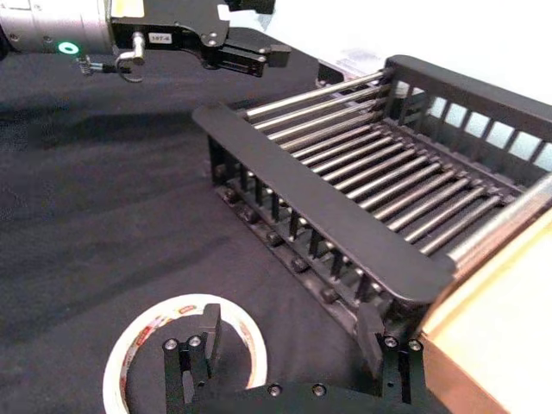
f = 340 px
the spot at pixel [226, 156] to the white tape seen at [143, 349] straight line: 6.6 inches
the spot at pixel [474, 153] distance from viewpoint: 13.3 inches
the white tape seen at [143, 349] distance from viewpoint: 8.4 inches
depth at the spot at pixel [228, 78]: 21.6 inches
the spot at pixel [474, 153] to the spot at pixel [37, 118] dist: 20.5 inches
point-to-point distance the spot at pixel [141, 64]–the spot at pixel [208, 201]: 5.1 inches
